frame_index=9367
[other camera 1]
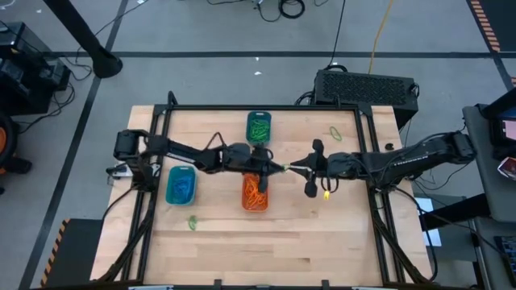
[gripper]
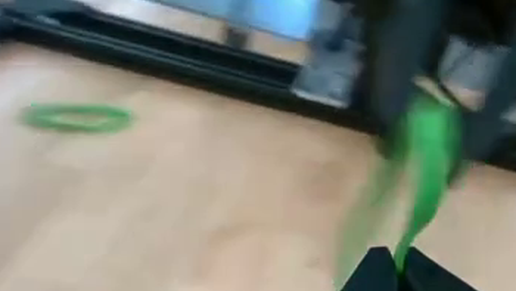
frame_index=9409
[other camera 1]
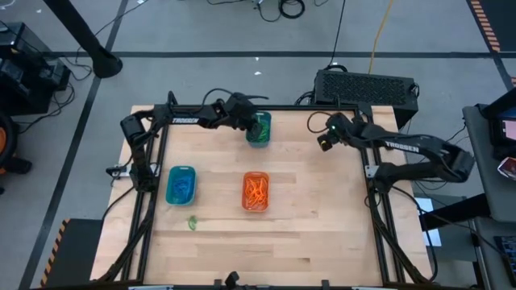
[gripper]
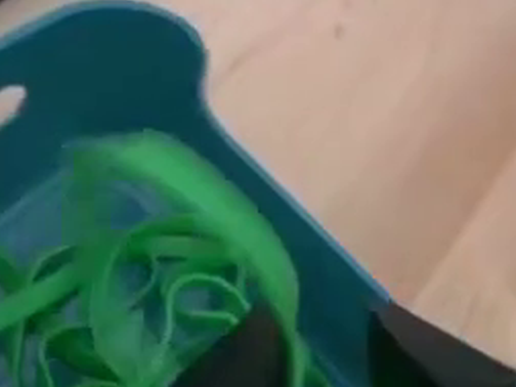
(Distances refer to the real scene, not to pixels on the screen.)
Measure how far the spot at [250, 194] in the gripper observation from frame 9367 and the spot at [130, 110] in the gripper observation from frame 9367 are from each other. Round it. Straight line: 14 cm.
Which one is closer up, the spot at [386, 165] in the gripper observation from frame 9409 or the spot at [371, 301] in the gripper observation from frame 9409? The spot at [371, 301] in the gripper observation from frame 9409.
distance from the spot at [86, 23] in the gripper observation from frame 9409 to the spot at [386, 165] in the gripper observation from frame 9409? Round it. That's roughly 12 cm.
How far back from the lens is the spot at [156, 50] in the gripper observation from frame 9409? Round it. 15 cm or so.
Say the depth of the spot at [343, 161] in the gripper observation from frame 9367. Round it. Its depth is about 42 cm.
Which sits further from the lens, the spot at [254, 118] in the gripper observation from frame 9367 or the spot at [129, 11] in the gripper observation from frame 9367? The spot at [129, 11] in the gripper observation from frame 9367 is the farther one.
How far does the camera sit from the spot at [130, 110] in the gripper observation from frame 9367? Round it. Estimated at 44 cm.
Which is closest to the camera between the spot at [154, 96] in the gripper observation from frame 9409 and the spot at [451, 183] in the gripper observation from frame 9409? The spot at [154, 96] in the gripper observation from frame 9409 is the nearer one.
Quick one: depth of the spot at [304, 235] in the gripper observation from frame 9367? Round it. Its depth is about 34 cm.
